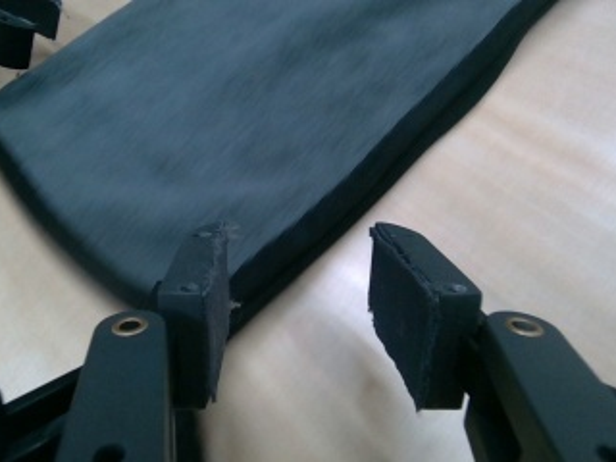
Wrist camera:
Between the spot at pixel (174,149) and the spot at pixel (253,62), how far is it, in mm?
61 millimetres
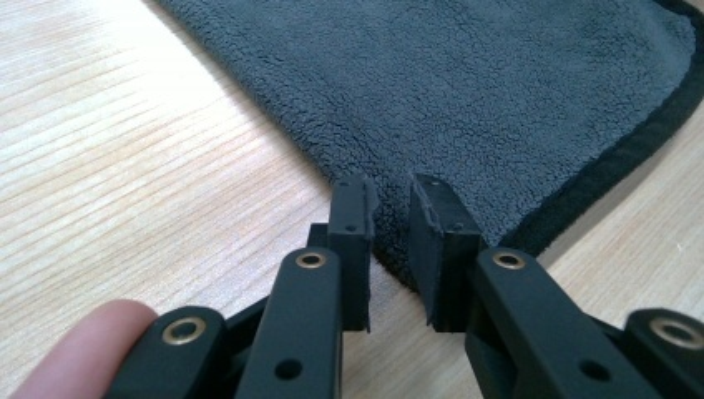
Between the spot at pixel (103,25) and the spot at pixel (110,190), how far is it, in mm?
91 millimetres
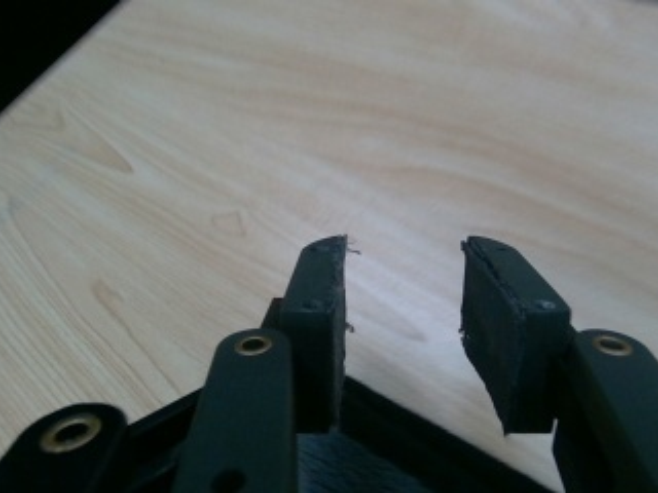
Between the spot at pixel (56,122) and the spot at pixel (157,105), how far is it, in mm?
72 millimetres
